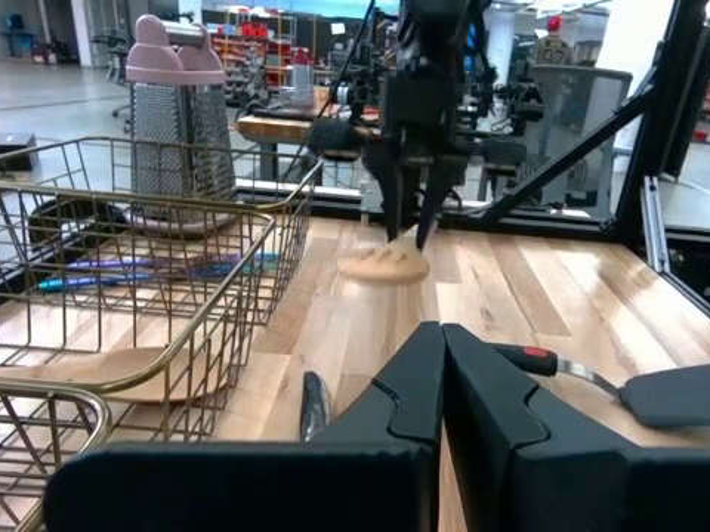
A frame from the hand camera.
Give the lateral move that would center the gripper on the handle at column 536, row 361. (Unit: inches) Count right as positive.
3.9
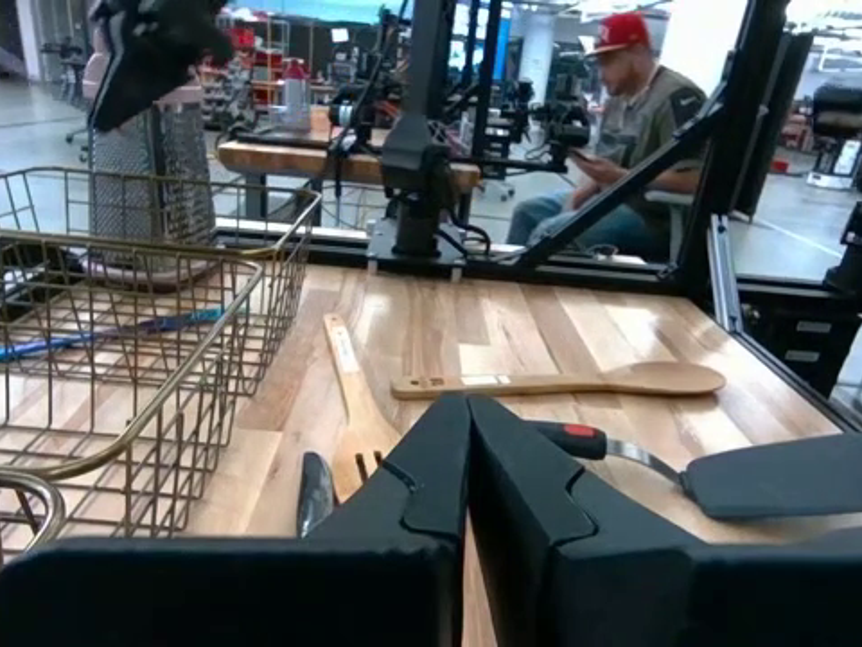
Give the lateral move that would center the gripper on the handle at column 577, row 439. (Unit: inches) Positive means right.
3.8
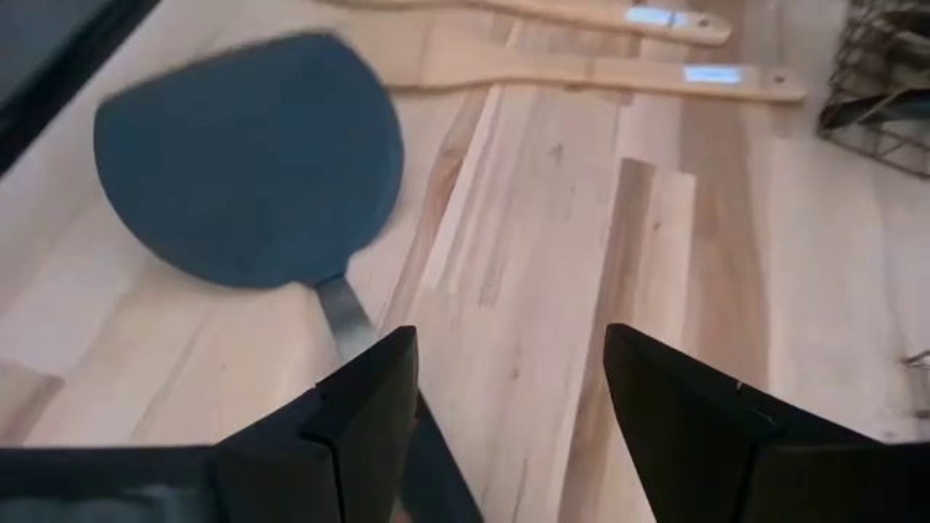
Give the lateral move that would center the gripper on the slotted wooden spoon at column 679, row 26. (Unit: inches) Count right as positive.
5.1
